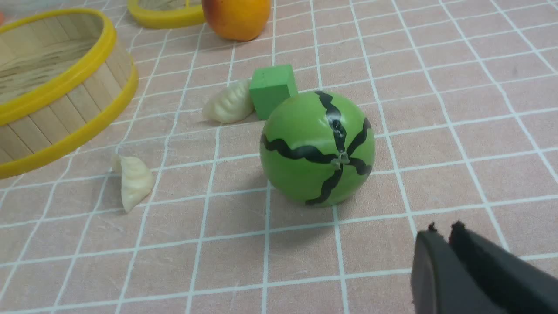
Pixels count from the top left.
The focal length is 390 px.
How far is the green cube from me, looking through this camera (mm)? Digits only.
355
How far is the orange pear from me, looking through this camera (mm)? Digits only.
456
How far is the toy watermelon from me, looking through this camera (mm)? Digits only.
233
Grasp planning: width of the toy watermelon (mm)? Digits only.
74
